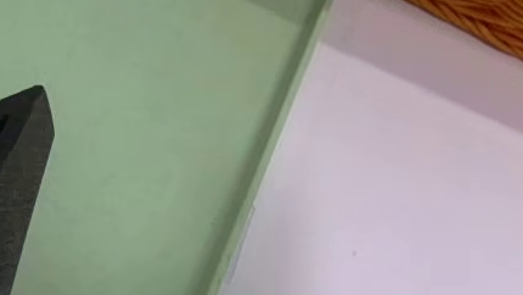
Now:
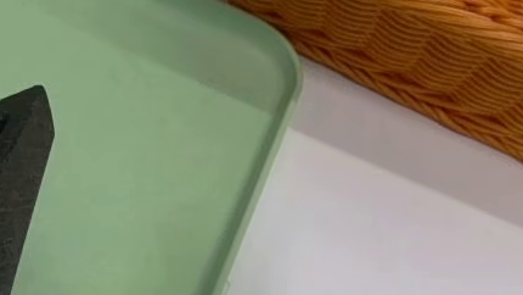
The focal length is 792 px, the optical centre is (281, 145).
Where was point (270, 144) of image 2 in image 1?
[298, 61]
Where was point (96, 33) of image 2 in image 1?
out of view
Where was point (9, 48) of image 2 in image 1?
out of view
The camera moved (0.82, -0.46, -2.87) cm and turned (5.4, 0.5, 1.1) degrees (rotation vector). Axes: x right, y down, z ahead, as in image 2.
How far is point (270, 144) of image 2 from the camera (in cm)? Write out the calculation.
In image 1: (298, 61)
Lens distortion: small
Corrected for the turn = (298, 61) rotated by (-5.4, -0.5, -1.1) degrees = (290, 136)
Parallax in x = 290 - 270 = 20 px
Pixels from centre = 290 - 281 = 9 px
Depth = (focal length · move right - pixels from centre · move ahead) / parallax = (792 · 0.82 - 9 · (-2.87)) / 20 = (649.44 - (-25.83)) / 20 = 675.27 / 20 = 33.8 cm
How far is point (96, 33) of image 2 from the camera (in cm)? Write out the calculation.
In image 1: out of view, so can't triangulate
Depth ≈ 35.1 cm
